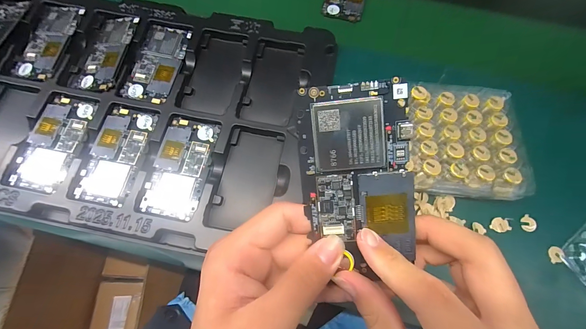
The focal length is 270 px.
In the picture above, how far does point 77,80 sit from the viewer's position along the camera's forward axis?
39.2 centimetres

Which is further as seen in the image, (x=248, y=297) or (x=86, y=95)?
(x=86, y=95)

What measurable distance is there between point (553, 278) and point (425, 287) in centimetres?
30.0

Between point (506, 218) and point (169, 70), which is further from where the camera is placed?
point (169, 70)

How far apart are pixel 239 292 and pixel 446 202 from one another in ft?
0.94

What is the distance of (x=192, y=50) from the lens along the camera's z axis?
0.40 meters

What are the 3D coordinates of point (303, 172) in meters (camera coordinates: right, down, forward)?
(0.007, 0.005, 0.172)

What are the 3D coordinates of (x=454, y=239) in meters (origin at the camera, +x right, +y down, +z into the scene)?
(0.093, 0.043, 0.154)

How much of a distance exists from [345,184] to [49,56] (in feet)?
1.55

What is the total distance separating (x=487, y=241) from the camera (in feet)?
0.48

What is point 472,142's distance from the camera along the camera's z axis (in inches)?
13.23

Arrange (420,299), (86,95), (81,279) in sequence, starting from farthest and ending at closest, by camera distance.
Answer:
(81,279) → (86,95) → (420,299)

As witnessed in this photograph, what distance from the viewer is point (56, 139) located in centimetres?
36.1

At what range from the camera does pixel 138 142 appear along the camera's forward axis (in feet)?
1.18

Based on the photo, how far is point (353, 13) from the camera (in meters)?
0.45

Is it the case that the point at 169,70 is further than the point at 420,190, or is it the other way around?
the point at 169,70

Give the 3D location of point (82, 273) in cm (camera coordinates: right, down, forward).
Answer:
(-56.9, 29.8, 74.7)

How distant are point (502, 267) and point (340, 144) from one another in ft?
0.36

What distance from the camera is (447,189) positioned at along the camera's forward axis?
32.3cm

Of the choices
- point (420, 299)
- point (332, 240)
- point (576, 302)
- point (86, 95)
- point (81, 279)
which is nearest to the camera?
point (420, 299)

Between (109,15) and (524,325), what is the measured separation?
1.878 ft

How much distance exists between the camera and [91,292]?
2.563 ft

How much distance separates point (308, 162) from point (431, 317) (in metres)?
0.10
